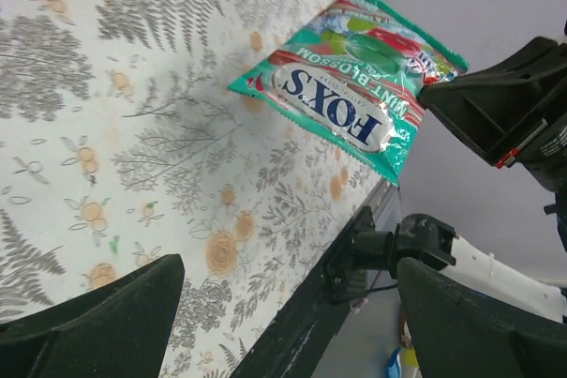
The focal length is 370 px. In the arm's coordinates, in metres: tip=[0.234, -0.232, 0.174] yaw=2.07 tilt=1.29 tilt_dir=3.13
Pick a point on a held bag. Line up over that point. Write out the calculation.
Held bag: at (361, 83)
Where the gripper would land: (76, 261)
Offset right in the picture ≈ 0.109 m
Offset up in the picture ≈ 0.126 m
Picture right, in the arm's axes = (cos(yaw), sin(yaw)) = (cos(2.07), sin(2.07)) = (-0.479, 0.878)
Picture up, in the arm's axes = (-sin(yaw), cos(yaw)) = (-0.878, -0.479)
Move = offset right · picture right + offset up · picture up = 0.109 · (-0.479, 0.878) + 0.126 · (-0.878, -0.479) = (-0.163, 0.035) m
Goal = tip + move = (0.234, -0.232) + (-0.163, 0.035) = (0.071, -0.197) m
Distance to move = √((-0.163)² + 0.035²) = 0.167 m
Lined up to begin with (within 0.02 m)? 0.167 ≥ 0.02, so no
